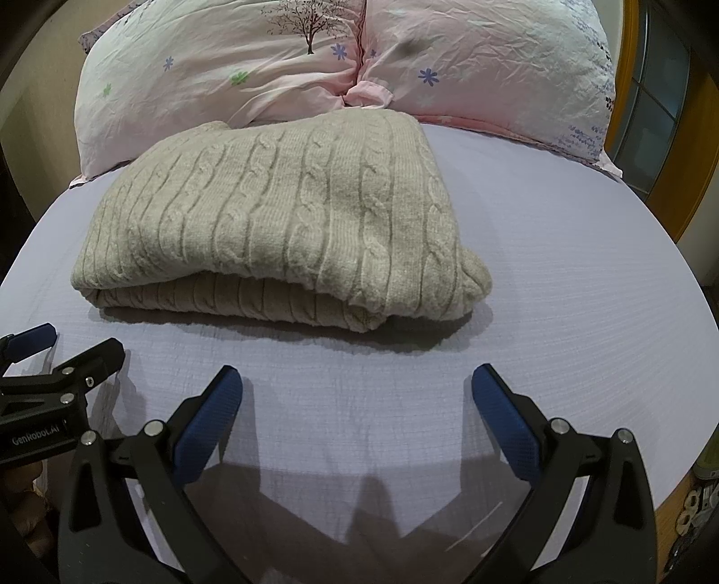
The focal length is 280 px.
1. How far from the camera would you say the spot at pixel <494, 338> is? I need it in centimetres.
The range from the camera to the spot at pixel <494, 338> is 12.8 centimeters.
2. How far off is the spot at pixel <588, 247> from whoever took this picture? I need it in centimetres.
The range from the camera to the spot at pixel <588, 247> is 17.4 centimeters.
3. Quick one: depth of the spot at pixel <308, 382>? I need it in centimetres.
The spot at pixel <308, 382> sits 11.5 centimeters from the camera.
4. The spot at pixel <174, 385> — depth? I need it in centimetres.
The camera is separated from the spot at pixel <174, 385> by 11.2 centimeters.
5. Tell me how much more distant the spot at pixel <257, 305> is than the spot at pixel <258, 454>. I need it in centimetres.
From the viewpoint, the spot at pixel <257, 305> is farther than the spot at pixel <258, 454> by approximately 2.7 centimeters.
